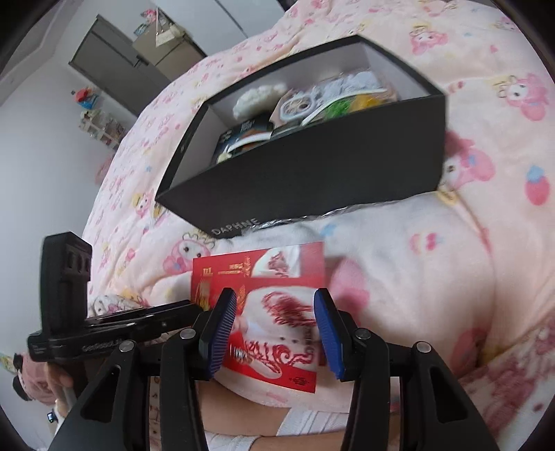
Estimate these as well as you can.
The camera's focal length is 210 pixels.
Q1. In this picture, how far from the camera is the point at column 199, row 187? Measure in m.
A1. Roughly 0.197m.

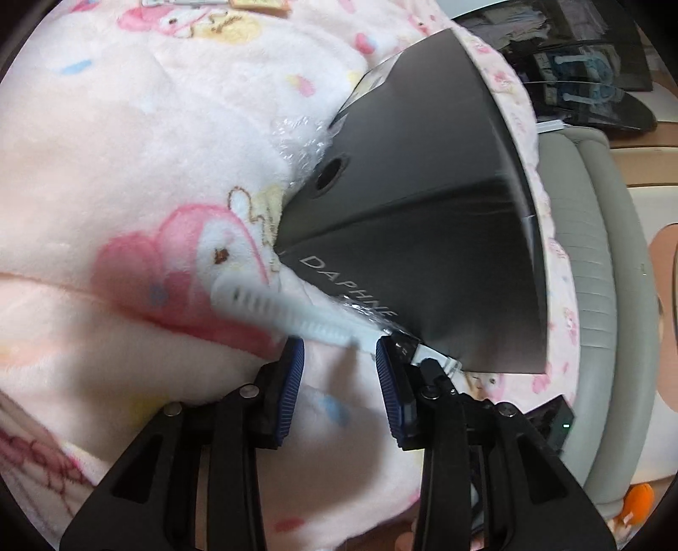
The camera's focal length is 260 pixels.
Q2. In this picture, how far from the camera is the point at column 312, row 74? Measure in m.
A2. Roughly 0.140m.

